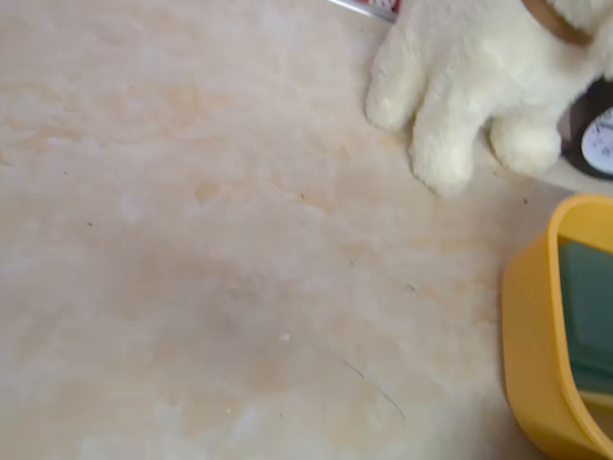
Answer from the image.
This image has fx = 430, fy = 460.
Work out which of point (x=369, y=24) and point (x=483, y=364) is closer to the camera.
The closer one is point (x=483, y=364).

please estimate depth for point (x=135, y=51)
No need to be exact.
I'd estimate 34 cm.

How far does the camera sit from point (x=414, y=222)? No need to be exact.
Around 34 cm.

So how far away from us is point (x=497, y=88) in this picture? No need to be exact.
It's 30 cm away.

